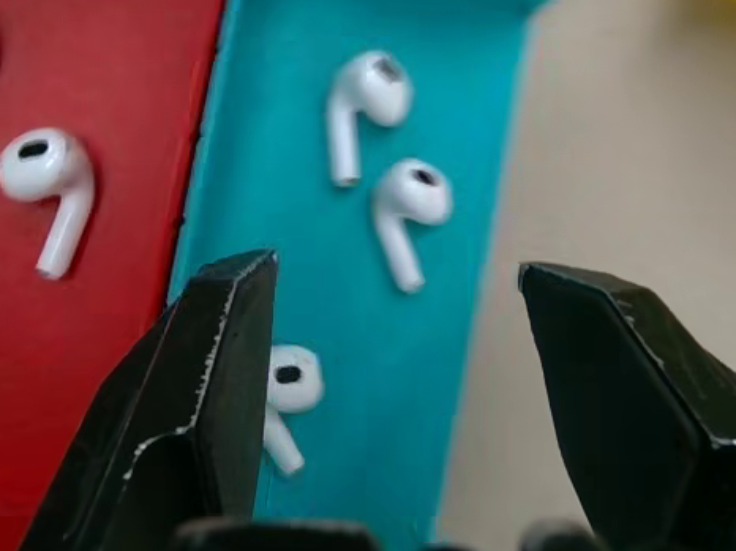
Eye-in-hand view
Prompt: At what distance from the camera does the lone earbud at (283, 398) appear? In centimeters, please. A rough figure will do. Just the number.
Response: 14

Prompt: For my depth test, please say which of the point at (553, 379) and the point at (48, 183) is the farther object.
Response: point at (48, 183)

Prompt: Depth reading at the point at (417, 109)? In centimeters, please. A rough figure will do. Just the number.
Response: 15

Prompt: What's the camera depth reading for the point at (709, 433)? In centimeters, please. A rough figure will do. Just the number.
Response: 6

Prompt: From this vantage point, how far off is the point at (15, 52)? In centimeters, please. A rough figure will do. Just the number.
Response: 13

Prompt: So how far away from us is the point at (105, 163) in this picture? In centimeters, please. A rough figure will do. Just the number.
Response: 14

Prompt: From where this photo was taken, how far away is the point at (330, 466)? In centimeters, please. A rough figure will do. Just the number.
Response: 15

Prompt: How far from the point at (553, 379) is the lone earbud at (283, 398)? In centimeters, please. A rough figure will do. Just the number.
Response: 7

